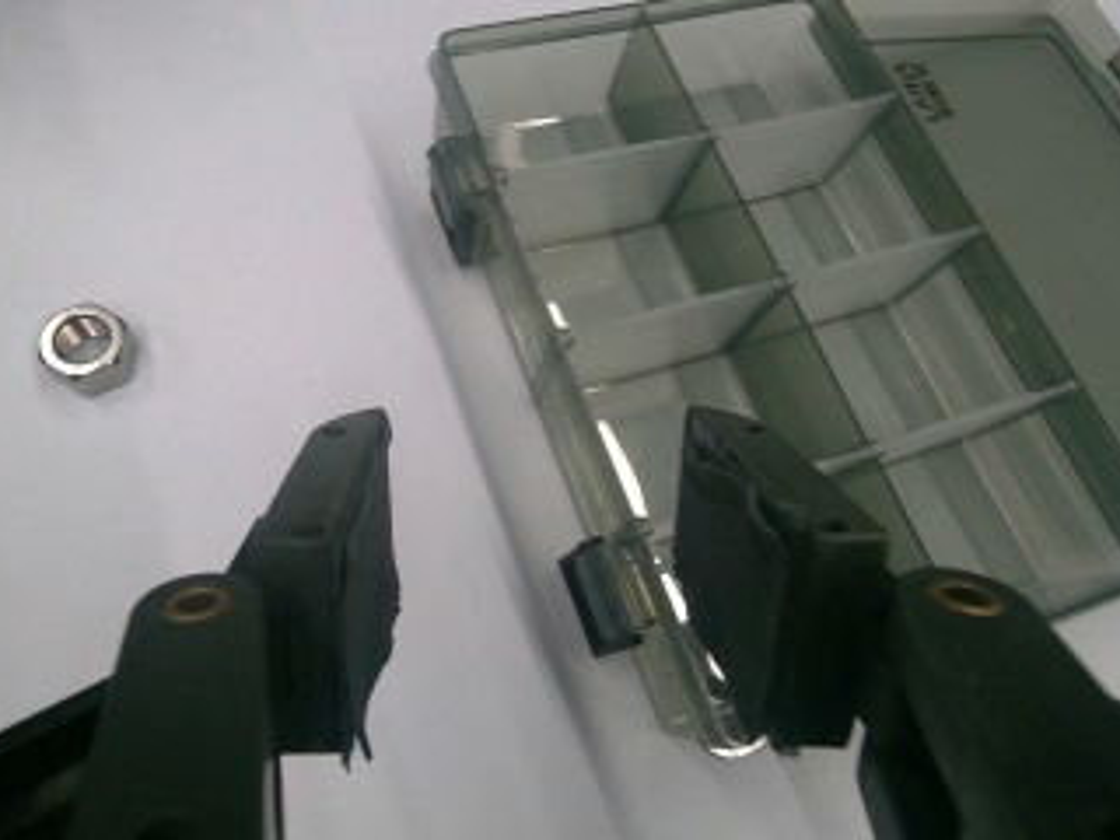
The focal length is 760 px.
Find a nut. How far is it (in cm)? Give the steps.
Position in the image: (89, 348)
Edge pixels: (56, 315), (125, 384)
Apparent size = √((125 - 56)² + (384 - 315)²) = 98 px
Real size ≈ 2.5 cm
Distance = focal length · real size / apparent size = 760 · 2.5 / 98 = 19.4 cm
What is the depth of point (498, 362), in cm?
22.4
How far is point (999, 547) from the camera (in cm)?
22.0
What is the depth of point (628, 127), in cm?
24.8
